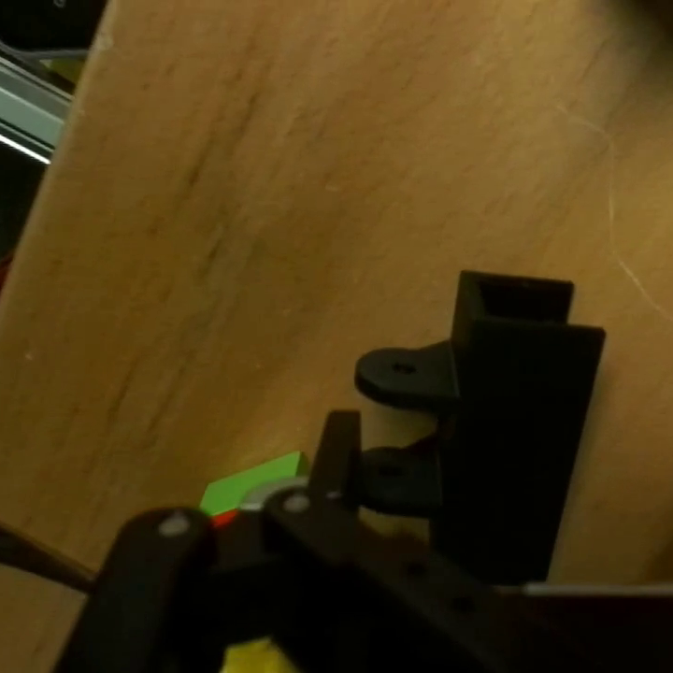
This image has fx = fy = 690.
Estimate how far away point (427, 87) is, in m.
0.166
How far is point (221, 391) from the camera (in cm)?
19.8
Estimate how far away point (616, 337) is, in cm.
19.5
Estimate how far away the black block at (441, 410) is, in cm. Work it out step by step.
Physical size ≈ 5.6 cm
Edges: (358, 390), (579, 445)
Size in the image = sqrt((579 - 358)^2 + (445 - 390)^2) = 228 px
Depth = focal length * physical size / size in the image = 690 * 5.6 / 228 = 16.9 cm
